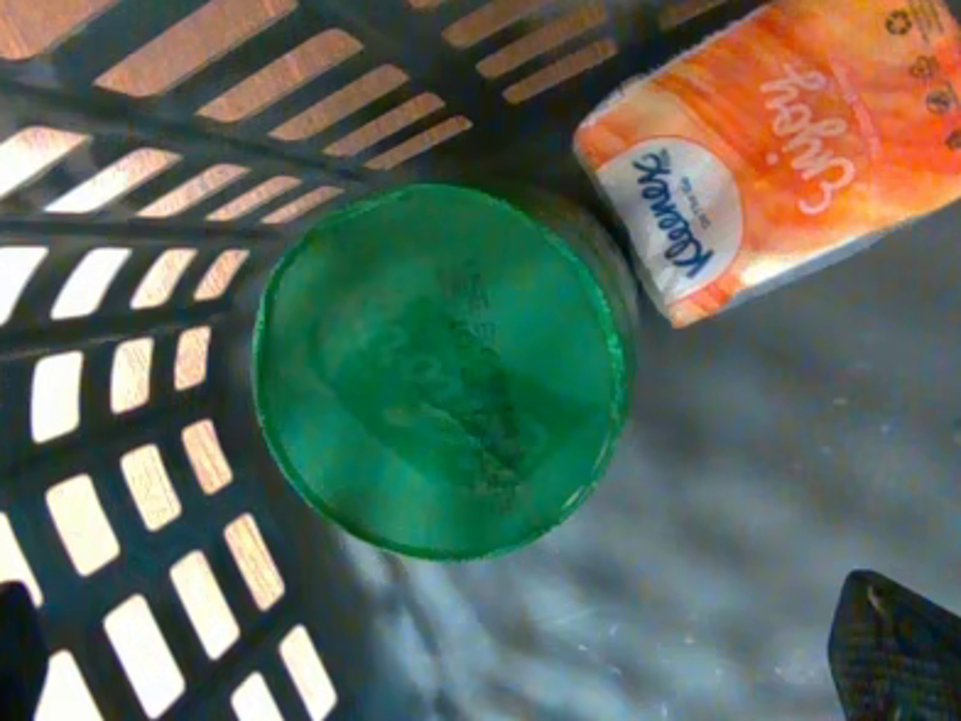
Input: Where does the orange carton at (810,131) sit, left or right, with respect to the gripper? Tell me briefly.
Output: Relative to the end effector, the orange carton at (810,131) falls on the right.
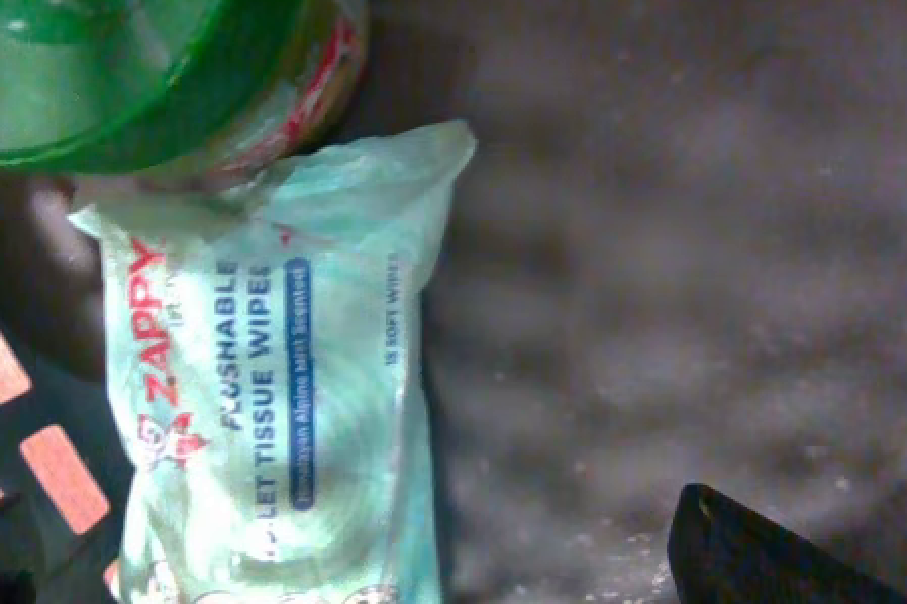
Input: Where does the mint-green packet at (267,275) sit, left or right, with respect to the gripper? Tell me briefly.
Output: Relative to the end effector, the mint-green packet at (267,275) falls on the left.
